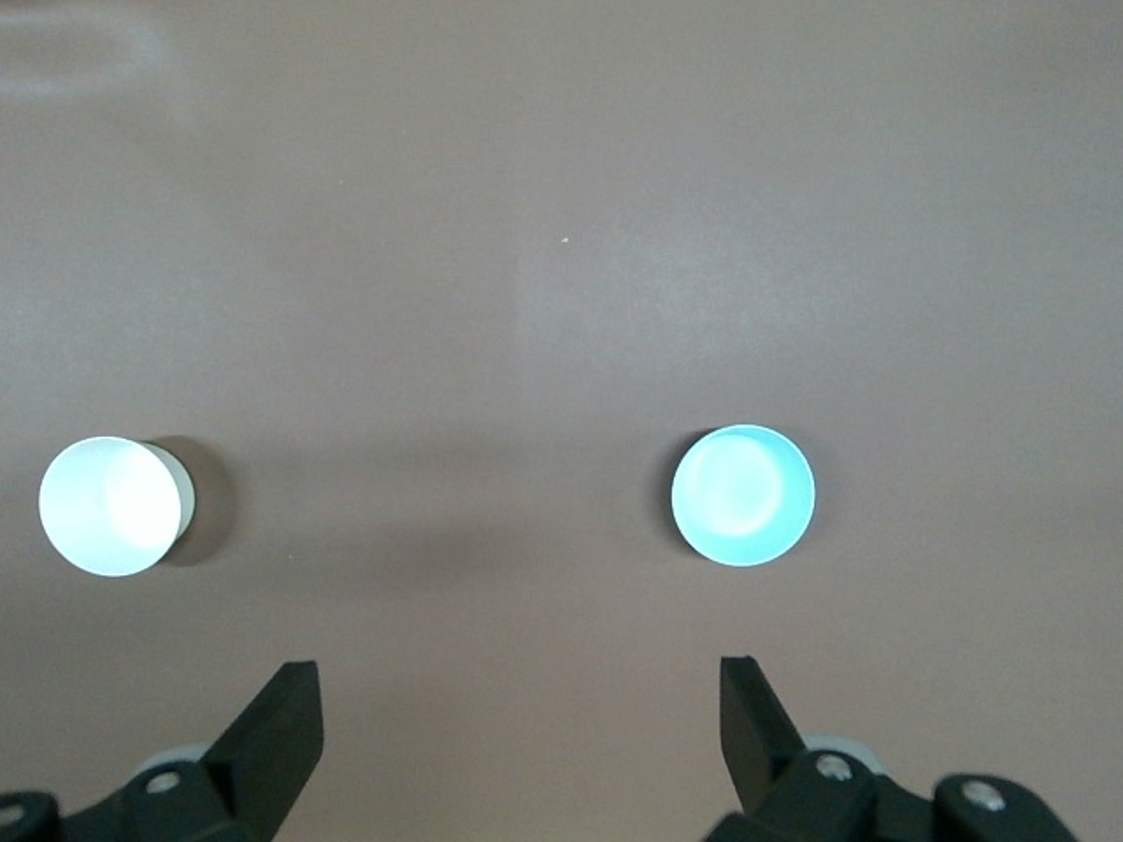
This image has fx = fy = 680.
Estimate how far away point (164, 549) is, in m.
0.57
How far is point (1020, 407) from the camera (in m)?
0.60
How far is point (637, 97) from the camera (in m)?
0.58
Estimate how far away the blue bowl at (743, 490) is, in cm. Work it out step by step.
Actual size ~ 11.9 cm
Edge pixels: (672, 495), (815, 495)
Apparent size = 815 - 672 = 143 px
Distance = focal length * actual size / apparent size = 680 * 11.9 / 143 = 56.6 cm
